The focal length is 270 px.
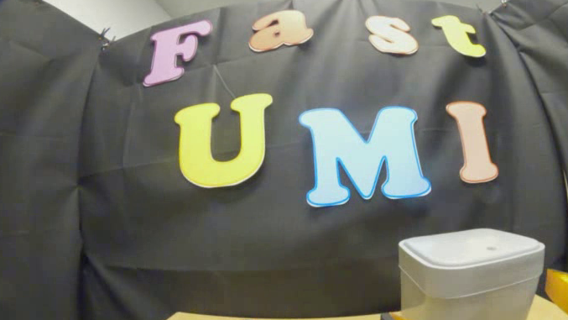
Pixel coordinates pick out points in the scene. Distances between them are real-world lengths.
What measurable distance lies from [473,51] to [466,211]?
2.373 feet

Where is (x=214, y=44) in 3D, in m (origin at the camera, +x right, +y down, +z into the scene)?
(-0.280, -0.529, 0.954)

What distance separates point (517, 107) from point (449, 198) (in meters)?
0.52

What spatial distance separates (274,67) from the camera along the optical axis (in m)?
0.90

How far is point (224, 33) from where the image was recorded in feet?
3.16

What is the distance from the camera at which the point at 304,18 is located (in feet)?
3.08

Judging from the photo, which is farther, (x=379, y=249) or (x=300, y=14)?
(x=300, y=14)

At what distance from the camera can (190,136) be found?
85.9 cm

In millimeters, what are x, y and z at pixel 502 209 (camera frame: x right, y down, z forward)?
(761, 160, 698)

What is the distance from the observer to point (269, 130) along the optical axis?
32.79 inches

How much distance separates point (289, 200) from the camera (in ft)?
2.56

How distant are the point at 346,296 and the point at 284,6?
1.26m

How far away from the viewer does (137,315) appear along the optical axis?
763 millimetres

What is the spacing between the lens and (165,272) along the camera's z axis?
779 mm

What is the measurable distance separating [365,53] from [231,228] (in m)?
0.81

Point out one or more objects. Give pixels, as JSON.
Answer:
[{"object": "black cloth back wall", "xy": [26, 171]}]

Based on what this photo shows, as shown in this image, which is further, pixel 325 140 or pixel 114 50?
pixel 114 50
